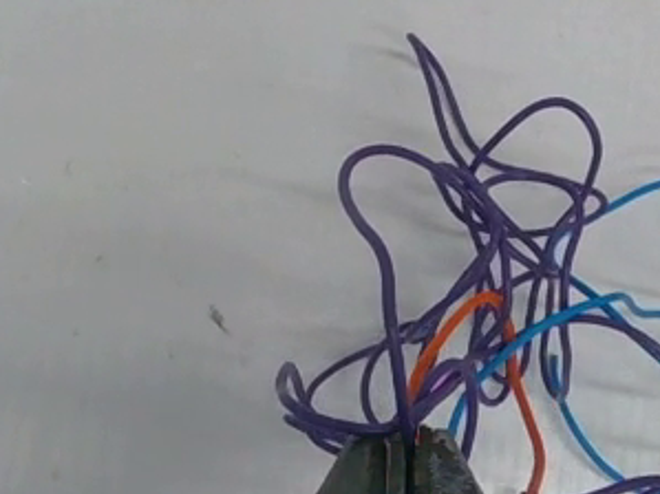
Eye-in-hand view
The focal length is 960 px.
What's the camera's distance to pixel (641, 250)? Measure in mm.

239 mm

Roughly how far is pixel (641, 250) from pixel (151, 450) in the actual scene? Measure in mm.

130 mm

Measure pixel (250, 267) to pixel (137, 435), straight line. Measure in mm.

47 mm

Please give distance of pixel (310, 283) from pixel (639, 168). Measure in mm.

90 mm

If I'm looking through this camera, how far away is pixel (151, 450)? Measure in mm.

222 mm

